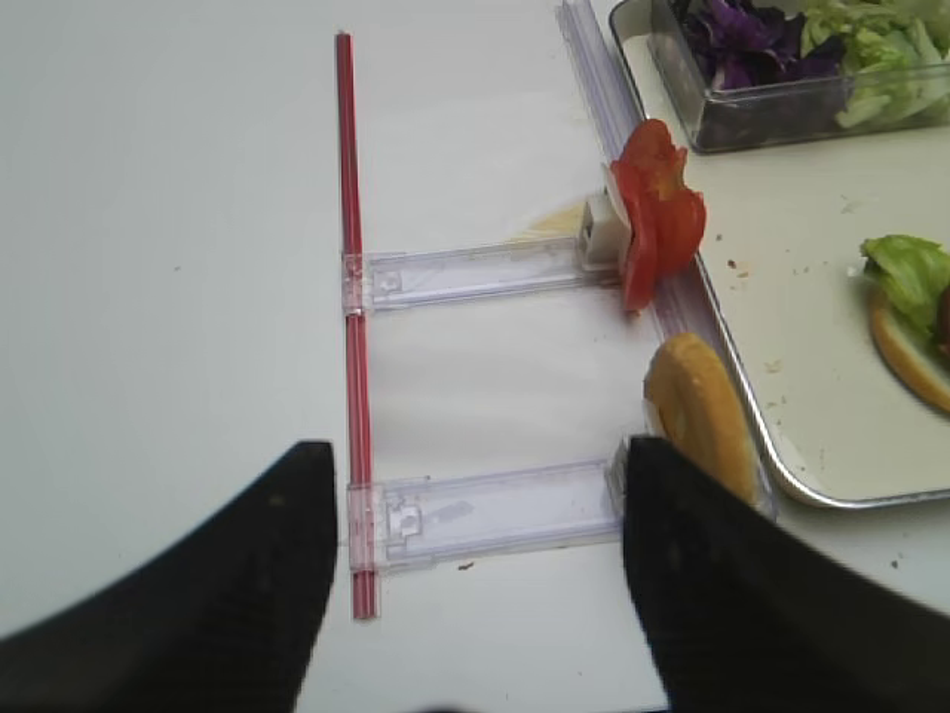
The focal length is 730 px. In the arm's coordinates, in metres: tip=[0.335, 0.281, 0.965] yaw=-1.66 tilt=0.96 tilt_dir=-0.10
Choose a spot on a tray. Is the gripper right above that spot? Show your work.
Tray: at (842, 431)
Going straight down, the gripper lands at: (467, 677)
Gap right in the image ~ 0.179 m
Gap up in the image ~ 0.103 m
Image right, in the arm's axes = (cos(yaw), sin(yaw)) = (cos(-1.66), sin(-1.66)) = (-0.089, -0.996)
Image up, in the arm's axes = (-sin(yaw), cos(yaw)) = (0.996, -0.089)
Move = gap right * image right + gap up * image up = 0.179 * (-0.089, -0.996) + 0.103 * (0.996, -0.089) = (0.087, -0.187) m
Target = tip + move = (0.335, 0.281) + (0.087, -0.187) = (0.422, 0.094) m
Distance to move = sqrt(0.087**2 + (-0.187)**2) = 0.206 m
Lined up (within 0.02 m)? 0.206 >= 0.02, so no
